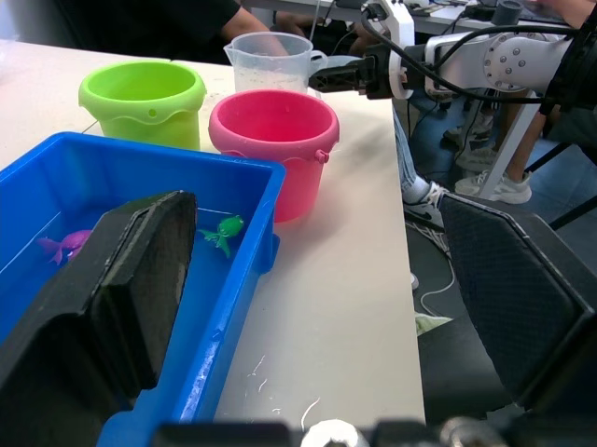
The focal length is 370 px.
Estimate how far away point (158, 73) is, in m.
0.397
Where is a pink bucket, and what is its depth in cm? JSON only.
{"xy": [289, 128], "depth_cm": 36.8}
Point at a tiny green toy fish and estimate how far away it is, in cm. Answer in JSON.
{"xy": [230, 225], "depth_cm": 30.1}
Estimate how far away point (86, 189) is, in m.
0.317
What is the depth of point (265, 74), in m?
0.403
